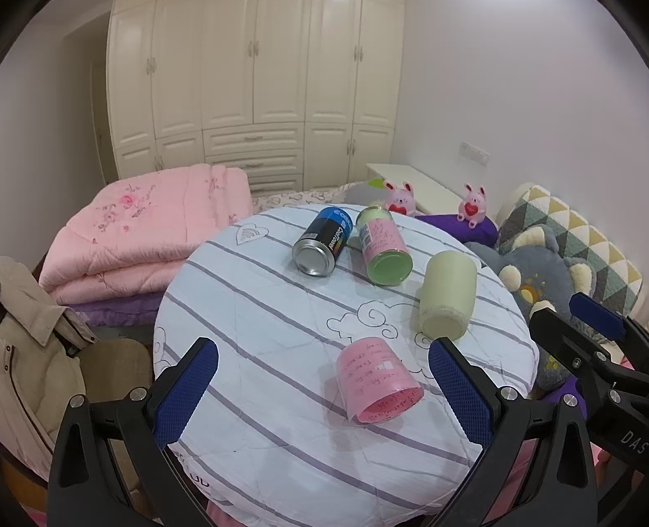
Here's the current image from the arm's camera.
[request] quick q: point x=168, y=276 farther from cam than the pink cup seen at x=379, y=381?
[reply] Yep.
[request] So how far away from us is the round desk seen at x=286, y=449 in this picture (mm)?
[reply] About 176mm from the camera.
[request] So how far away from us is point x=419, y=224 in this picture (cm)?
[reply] Approximately 51.3cm.
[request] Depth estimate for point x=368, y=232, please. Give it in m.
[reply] It's 0.376m away.
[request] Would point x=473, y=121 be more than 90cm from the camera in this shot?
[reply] Yep.
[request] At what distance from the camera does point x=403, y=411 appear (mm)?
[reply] 203mm or so.
